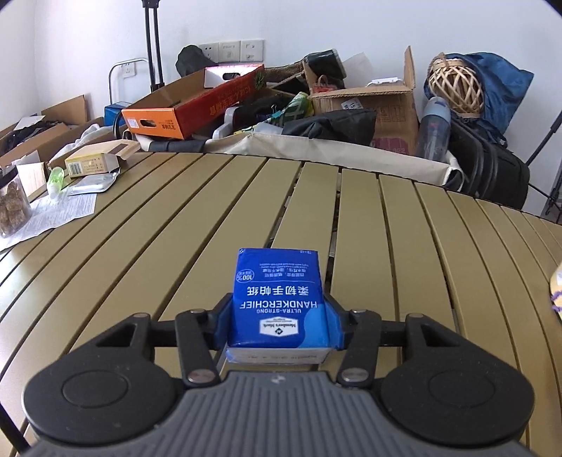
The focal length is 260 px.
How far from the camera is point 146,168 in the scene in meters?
0.408

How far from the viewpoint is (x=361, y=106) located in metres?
0.493

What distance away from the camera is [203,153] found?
49.1 centimetres

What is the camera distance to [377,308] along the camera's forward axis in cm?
19.2

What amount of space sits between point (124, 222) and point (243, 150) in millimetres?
251

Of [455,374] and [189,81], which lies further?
[189,81]

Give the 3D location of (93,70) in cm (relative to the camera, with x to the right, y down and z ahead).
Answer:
(-94.7, -83.6, 88.1)

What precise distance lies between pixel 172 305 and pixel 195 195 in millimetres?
184

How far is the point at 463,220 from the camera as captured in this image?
298mm

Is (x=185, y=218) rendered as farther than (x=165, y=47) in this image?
No

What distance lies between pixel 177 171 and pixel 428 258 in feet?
1.222

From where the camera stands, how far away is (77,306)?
0.177m

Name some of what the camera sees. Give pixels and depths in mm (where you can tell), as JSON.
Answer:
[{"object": "foil packet", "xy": [93, 184], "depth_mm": 344}, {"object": "leaflet", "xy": [53, 214]}, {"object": "olive slatted table", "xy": [176, 217], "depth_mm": 287}, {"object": "small cardboard box", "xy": [95, 159], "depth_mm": 375}, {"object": "jar", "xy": [12, 207]}, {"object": "green bottle", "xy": [56, 179], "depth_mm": 347}]

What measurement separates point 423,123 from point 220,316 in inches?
22.61

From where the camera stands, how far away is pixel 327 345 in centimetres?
11.8

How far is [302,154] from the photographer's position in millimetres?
437

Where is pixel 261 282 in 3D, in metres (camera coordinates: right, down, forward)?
(-0.010, 0.026, 0.144)

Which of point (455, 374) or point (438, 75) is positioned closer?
point (455, 374)
